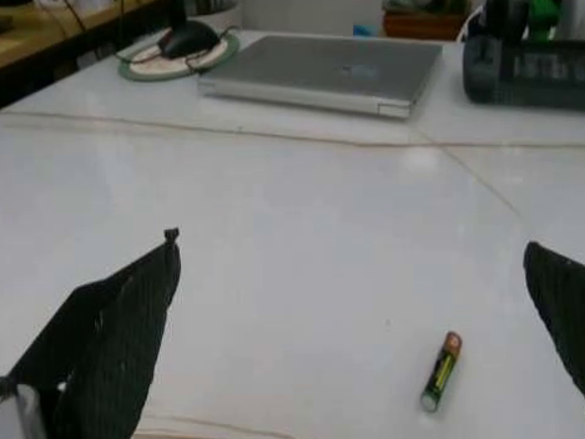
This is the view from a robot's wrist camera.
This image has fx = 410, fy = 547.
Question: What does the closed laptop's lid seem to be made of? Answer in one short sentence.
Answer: It looks like silver-grey metal or plastic made to look like metal.

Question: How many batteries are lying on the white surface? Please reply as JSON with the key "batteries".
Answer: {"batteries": 1}

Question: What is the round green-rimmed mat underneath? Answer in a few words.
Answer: A black object with cables

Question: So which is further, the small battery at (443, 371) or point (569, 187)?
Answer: Point (569, 187).

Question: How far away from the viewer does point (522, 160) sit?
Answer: Approx. 37.2 centimetres.

